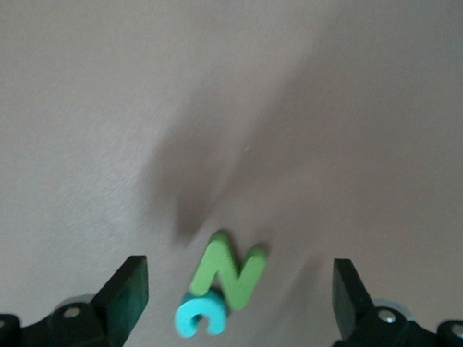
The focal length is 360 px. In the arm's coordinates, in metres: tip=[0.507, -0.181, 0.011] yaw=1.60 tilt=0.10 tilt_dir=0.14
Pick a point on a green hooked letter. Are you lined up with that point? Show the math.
Green hooked letter: pixel (217, 260)
Where the gripper would land: (241, 268)
Gap right in the image ≈ -0.011 m
Gap up in the image ≈ 0.004 m
Image right, in the arm's axes = (cos(yaw), sin(yaw)) = (cos(1.60), sin(1.60)) = (-0.029, 1.000)
Image up, in the arm's axes = (-sin(yaw), cos(yaw)) = (-1.000, -0.029)
Move = gap right × image right + gap up × image up = -0.011 × (-0.029, 1.000) + 0.004 × (-1.000, -0.029) = (-0.004, -0.011) m
Target = tip + move = (0.507, -0.181) + (-0.004, -0.011) = (0.503, -0.192) m
Length of the move = √((-0.004)² + (-0.011)²) = 0.012 m
Lined up (within 0.02 m)? 0.012 < 0.02, so yes
